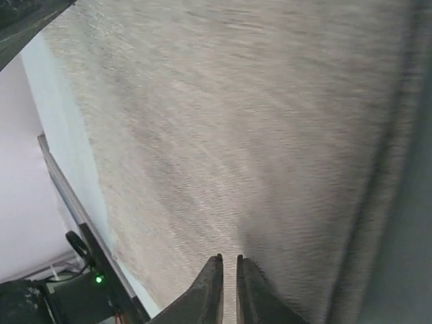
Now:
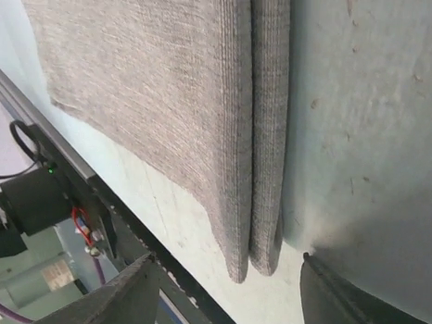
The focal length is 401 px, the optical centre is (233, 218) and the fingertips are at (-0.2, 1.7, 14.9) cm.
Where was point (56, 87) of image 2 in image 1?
[119, 250]
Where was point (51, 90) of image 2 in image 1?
[116, 249]
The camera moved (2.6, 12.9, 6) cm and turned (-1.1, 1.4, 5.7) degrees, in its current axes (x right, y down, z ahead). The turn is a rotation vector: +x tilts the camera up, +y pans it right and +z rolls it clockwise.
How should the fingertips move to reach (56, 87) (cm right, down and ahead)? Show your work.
Match in image 1: (119, 250)
Lens distortion: small
Corrected for the turn = (119, 250) rotated by (1.1, -1.4, -5.7) degrees = (112, 254)
Shift in y = 254 - 87 = 167 px
Pixels from centre = 254 - 218 = 36 px
Depth = (focal length * move down - pixels from centre * move ahead) / shift = (401 * 12.9 - 36 * 6) / 167 = (5172.9 - 216) / 167 = 4956.9 / 167 = 29.7 cm
Right of the camera ≈ -13.2 cm
Down from the camera ≈ -9.8 cm
Offset = (right, down, depth) - fingertips = (-13.2, -9.8, 29.7) - (-0.2, 1.7, 14.9) = (-13.0, -11.5, 14.8) cm
Is that point where the fingertips would close? no
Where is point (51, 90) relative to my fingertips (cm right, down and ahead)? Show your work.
Match in image 1: (116, 249)
Lens distortion: small
Corrected for the turn = (116, 249) rotated by (1.1, -1.4, -5.7) degrees = (109, 253)
Shift in y = 253 - 90 = 163 px
Pixels from centre = 253 - 218 = 35 px
Depth = (focal length * move down - pixels from centre * move ahead) / shift = (401 * 12.9 - 35 * 6) / 163 = (5172.9 - 210) / 163 = 4962.9 / 163 = 30.4 cm
Right of the camera = (x - centre x) * depth / focal length = (51 - 233) * 30.4 / 401 = -13.8 cm
Down from the camera = (y - centre y) * depth / focal length = (90 - 218) * 30.4 / 401 = -9.7 cm
Offset = (right, down, depth) - fingertips = (-13.8, -9.7, 30.4) - (-0.2, 1.7, 14.9) = (-13.6, -11.4, 15.5) cm
Is that point where the fingertips would close? no
